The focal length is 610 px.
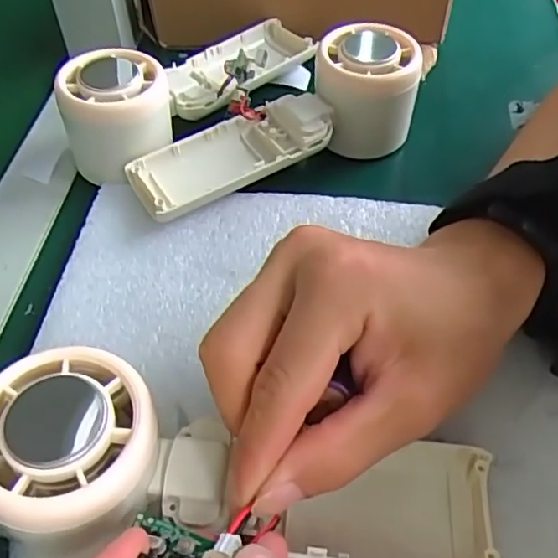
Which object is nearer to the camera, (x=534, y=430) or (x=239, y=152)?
(x=534, y=430)

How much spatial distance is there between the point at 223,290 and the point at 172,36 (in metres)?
0.22

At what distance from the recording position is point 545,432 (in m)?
0.24

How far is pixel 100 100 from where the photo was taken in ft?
0.97

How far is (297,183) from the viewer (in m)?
0.32

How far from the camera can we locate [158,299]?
0.910 feet

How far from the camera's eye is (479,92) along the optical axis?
38.9 cm

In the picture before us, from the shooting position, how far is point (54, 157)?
0.35 m

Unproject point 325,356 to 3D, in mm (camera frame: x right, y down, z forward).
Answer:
(13, 22, 175)

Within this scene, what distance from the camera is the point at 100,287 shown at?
281 millimetres

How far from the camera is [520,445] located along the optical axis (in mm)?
237

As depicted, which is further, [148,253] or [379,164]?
[379,164]

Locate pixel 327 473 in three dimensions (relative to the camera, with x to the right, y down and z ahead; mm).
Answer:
(14, 56, 179)

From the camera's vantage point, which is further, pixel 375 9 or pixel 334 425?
pixel 375 9

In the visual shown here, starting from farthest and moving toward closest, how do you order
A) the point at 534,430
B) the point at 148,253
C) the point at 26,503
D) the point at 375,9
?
1. the point at 375,9
2. the point at 148,253
3. the point at 534,430
4. the point at 26,503

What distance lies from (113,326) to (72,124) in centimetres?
11.4

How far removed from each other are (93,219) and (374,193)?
14.5cm

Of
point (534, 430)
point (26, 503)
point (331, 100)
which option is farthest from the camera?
point (331, 100)

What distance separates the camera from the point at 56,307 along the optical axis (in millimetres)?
274

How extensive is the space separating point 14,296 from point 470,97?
0.29 m

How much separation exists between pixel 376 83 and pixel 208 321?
14.7 cm

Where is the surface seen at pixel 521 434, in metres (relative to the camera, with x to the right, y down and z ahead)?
(0.094, 0.060, 0.240)

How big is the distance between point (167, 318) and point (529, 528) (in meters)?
0.16
